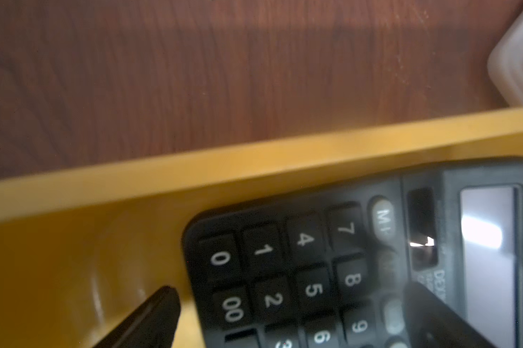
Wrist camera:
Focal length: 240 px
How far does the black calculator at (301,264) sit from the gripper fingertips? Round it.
2 centimeters

